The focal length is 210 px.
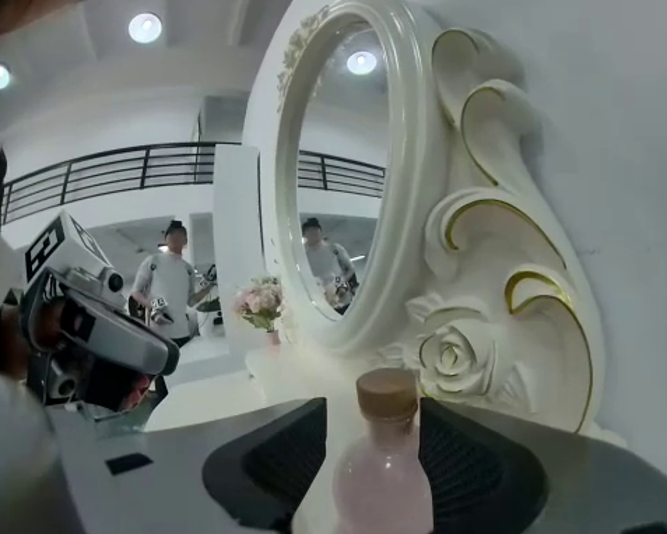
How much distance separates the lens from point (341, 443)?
0.192 m

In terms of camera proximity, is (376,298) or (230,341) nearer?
(376,298)

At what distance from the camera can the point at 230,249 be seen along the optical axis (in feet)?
3.515

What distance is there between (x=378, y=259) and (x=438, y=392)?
0.383 ft

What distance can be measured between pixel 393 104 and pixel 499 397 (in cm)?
22.8

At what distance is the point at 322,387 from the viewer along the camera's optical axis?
31.5 cm

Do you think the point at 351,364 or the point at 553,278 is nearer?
the point at 553,278

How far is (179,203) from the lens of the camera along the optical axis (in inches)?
108.77

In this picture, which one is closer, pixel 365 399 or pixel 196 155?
pixel 365 399

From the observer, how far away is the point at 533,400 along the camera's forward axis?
69 millimetres

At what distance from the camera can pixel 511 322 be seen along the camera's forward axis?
0.298 ft

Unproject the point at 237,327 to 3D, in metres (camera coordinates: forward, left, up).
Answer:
(1.020, 0.497, -0.296)

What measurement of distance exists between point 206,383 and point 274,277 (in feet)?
1.364

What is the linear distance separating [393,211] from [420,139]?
0.187ft

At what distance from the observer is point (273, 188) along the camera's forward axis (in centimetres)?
57.4

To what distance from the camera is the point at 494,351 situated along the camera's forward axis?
91 millimetres

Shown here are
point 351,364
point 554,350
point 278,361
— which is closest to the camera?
point 554,350

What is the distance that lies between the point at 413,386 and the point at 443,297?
71mm

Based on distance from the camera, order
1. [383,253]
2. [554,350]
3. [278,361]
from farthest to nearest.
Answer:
[278,361] → [383,253] → [554,350]

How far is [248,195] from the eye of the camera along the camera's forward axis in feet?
3.757

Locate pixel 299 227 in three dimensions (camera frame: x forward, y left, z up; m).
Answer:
(0.551, 0.087, 0.103)

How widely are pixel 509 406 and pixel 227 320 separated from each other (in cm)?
114.2

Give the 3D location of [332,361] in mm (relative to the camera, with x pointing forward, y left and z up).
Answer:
(338, 5, -160)
